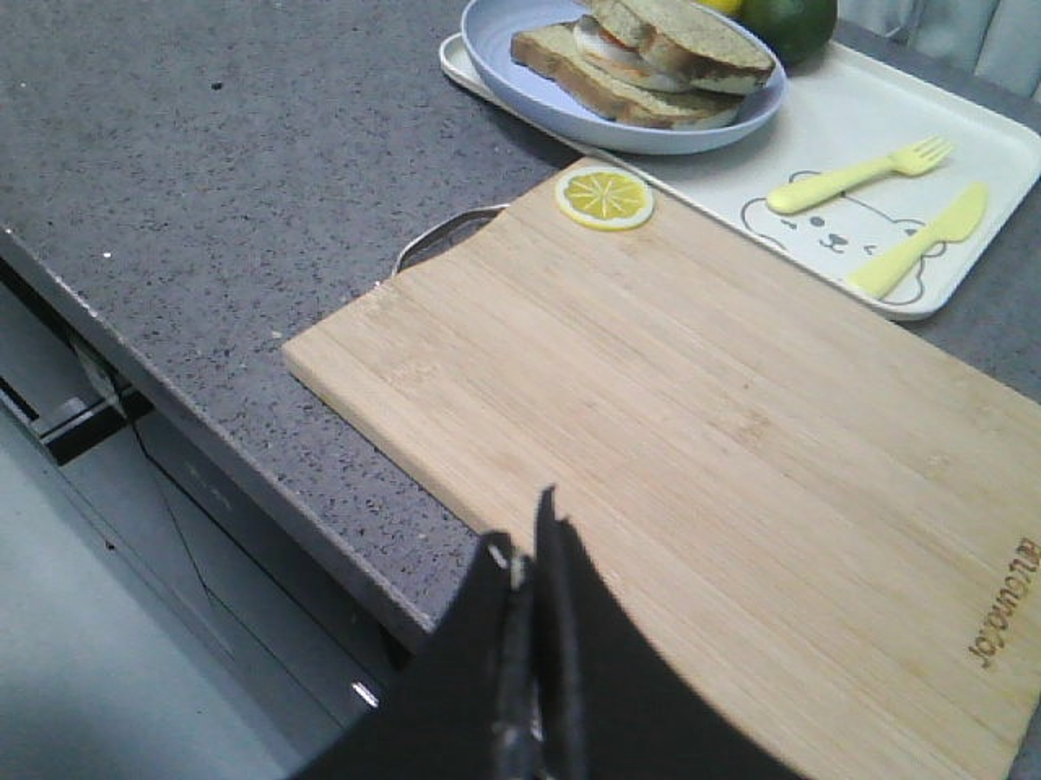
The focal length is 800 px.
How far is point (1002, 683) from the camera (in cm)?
29.9
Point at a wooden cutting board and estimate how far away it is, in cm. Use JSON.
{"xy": [801, 491], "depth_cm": 34.7}
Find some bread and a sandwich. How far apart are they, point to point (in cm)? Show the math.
Bread: at (547, 49), depth ≈ 54.2 cm
Sandwich: at (648, 64), depth ≈ 52.2 cm
Gap across the image ≈ 6.7 cm
Depth gap = 54.2 - 52.2 = 2.0 cm
Straight-line distance = √(gap across the image² + depth gap²) = √(6.7² + 2.0²) = 7.0 cm
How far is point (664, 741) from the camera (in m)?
0.065
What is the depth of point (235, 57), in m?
0.563
